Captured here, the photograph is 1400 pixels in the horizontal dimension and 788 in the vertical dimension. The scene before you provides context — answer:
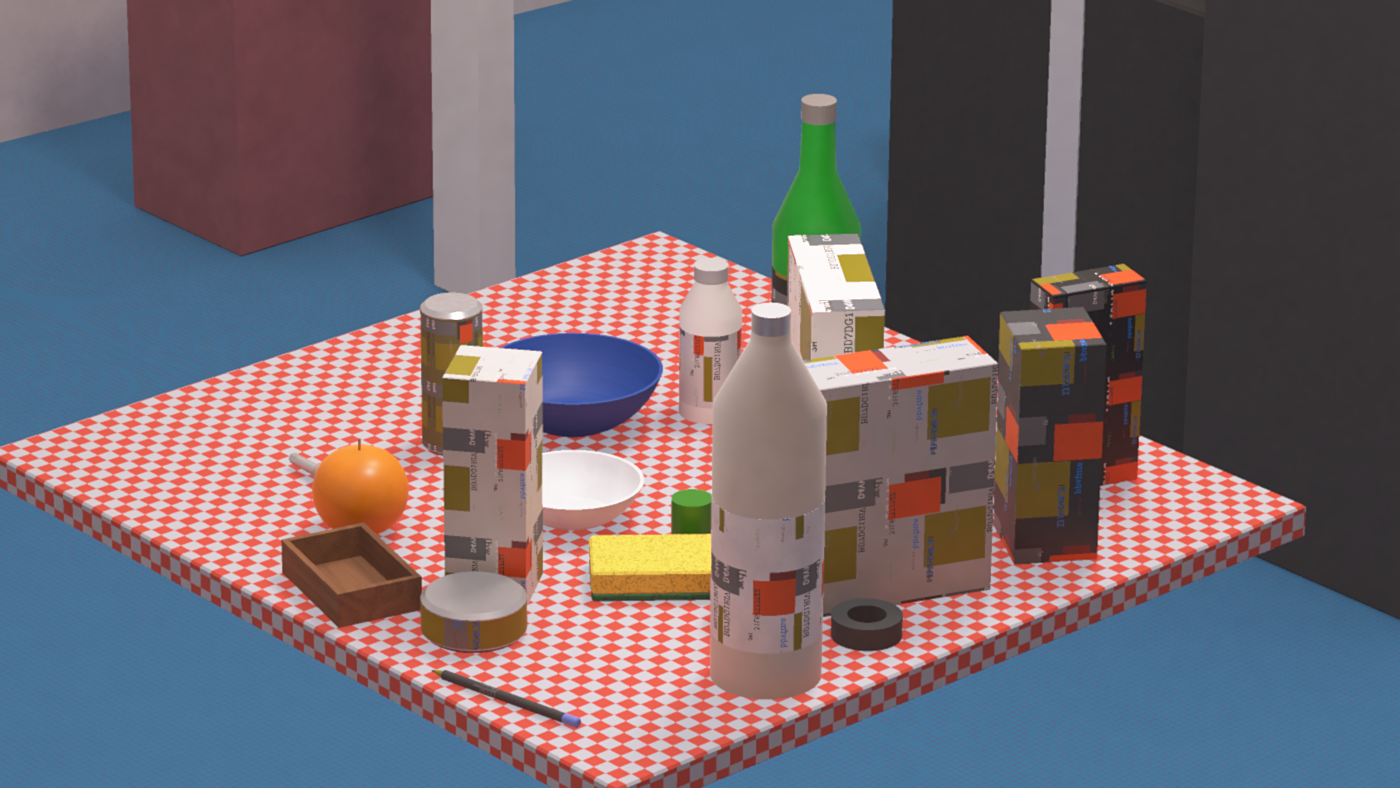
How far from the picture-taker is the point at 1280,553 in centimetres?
610.3

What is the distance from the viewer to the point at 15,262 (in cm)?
693.9

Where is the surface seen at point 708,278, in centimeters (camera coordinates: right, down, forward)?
(0.7, -10.0, 452.7)

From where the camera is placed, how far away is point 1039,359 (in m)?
4.242

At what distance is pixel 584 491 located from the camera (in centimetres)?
442.1

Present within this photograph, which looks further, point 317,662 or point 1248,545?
point 317,662

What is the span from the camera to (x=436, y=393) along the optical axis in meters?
4.477

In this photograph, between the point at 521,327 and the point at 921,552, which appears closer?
the point at 921,552

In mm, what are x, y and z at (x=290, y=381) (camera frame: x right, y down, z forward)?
(-363, -11, 4646)

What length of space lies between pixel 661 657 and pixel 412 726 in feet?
5.275

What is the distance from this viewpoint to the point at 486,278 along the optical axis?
267.74 inches

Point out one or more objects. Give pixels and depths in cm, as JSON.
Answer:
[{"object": "cylinder", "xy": [691, 512], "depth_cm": 431.2}, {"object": "box", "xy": [908, 471], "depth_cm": 419.7}]

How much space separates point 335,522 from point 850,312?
0.459 metres

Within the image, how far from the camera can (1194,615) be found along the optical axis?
19.674 ft

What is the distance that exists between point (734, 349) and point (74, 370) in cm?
221.8

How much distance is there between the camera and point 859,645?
163.95 inches

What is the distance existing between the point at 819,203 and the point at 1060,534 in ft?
1.222

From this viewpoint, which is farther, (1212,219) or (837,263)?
(1212,219)
